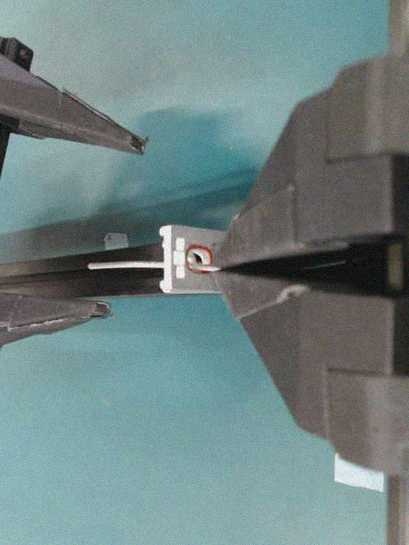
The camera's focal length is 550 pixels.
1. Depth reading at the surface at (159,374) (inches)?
9.6
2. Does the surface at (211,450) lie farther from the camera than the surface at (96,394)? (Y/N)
N
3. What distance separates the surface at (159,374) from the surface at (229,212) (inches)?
3.1
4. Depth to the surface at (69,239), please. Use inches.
11.6
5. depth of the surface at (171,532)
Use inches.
9.2
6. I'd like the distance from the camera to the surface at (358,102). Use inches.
2.8
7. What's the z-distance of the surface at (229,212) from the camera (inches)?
9.0
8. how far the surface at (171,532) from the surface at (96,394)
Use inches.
2.9
